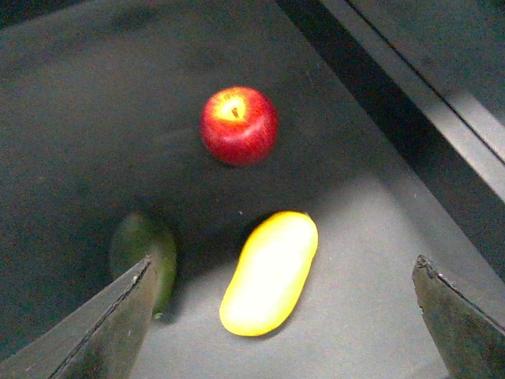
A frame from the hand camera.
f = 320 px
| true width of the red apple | 7.9 centimeters |
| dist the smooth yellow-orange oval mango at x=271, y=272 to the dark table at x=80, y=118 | 31.3 centimeters |
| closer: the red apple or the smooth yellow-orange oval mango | The smooth yellow-orange oval mango |
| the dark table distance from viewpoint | 39.4 centimeters |
